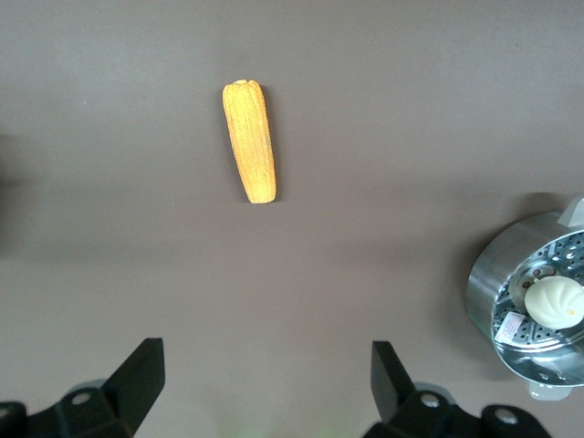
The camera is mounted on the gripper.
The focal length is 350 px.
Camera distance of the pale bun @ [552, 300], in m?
0.503 m

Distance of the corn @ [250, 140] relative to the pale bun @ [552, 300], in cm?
48.0 cm

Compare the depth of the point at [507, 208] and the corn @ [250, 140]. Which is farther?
The point at [507, 208]

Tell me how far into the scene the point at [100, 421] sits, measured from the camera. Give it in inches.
3.8 in

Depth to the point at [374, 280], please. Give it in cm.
53.8 cm

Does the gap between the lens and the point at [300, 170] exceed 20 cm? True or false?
True

